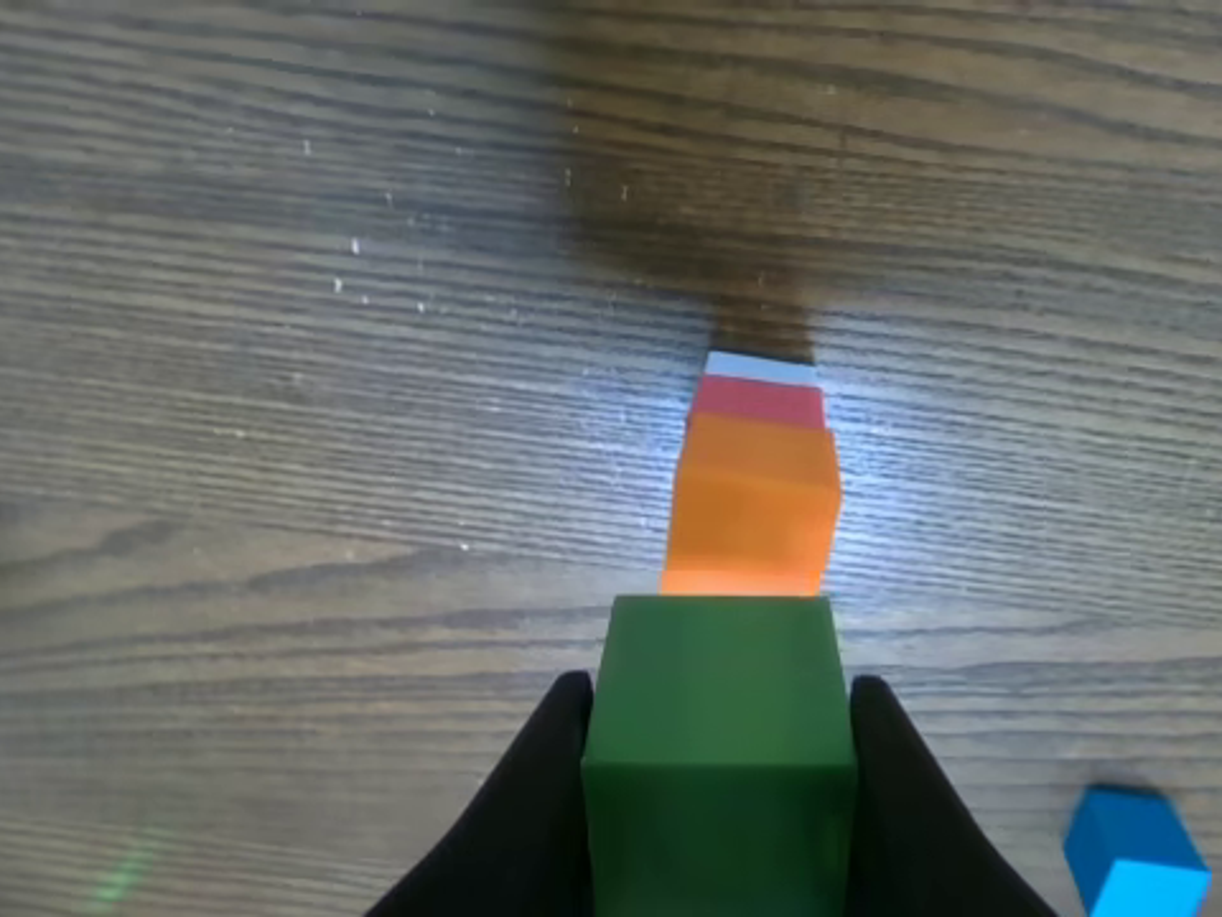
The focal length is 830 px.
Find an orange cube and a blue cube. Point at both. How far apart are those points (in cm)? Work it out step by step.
Orange cube: at (757, 505), depth ≈ 13.5 cm
Blue cube: at (1139, 857), depth ≈ 22.2 cm
Gap in the image plane ≈ 14.5 cm
Depth gap = 22.2 − 13.5 = 8.7 cm
Straight-line distance = √(gap in the image plane² + depth gap²) = √(14.5² + 8.7²) = 16.9 cm
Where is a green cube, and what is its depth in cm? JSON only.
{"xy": [719, 734], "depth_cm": 8.2}
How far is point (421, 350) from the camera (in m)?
0.205
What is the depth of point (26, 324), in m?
0.210
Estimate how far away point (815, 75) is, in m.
0.175
